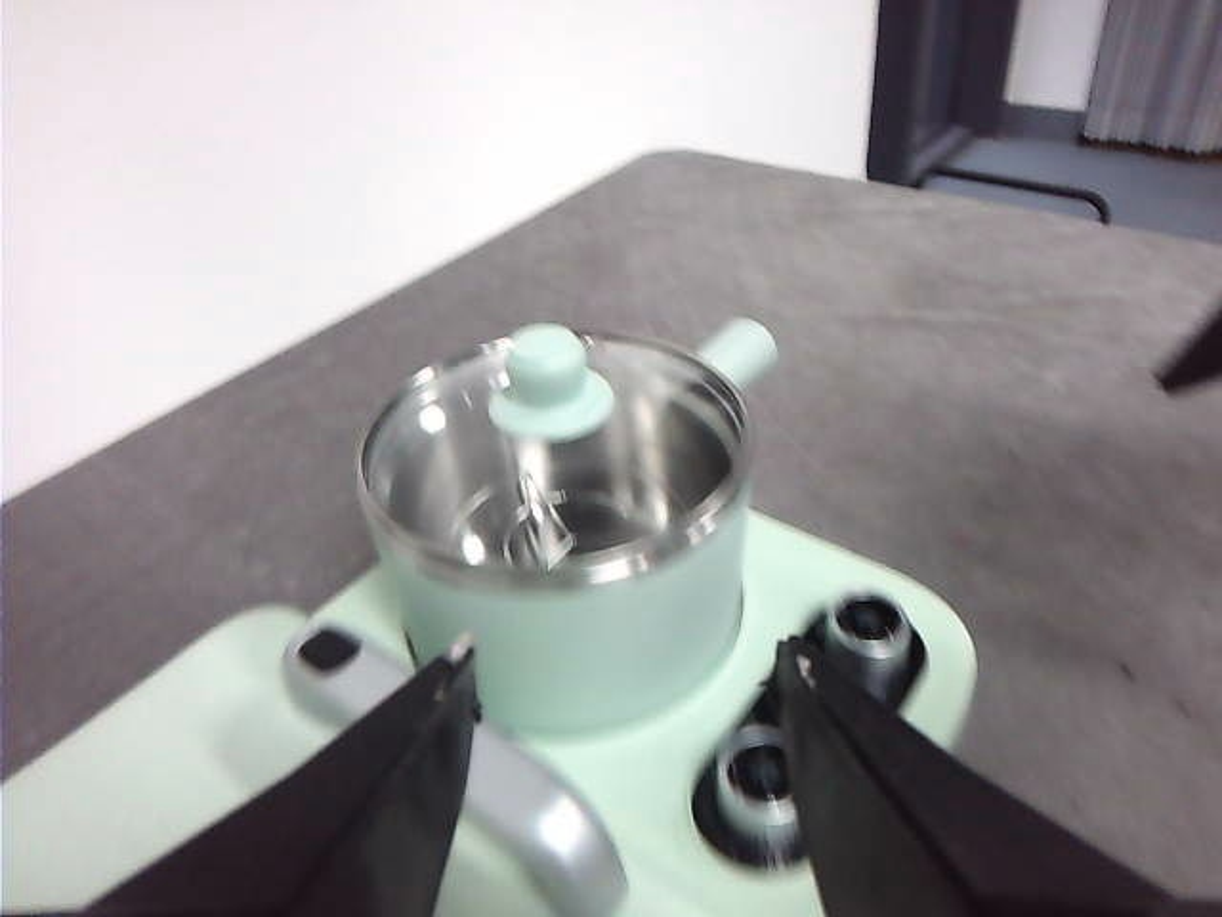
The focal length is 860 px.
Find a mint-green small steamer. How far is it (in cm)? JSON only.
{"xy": [506, 463], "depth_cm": 41.6}
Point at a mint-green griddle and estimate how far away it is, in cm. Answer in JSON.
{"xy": [210, 730], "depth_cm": 31.8}
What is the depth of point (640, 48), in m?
0.959
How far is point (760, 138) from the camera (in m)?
1.236
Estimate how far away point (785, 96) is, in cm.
125.7
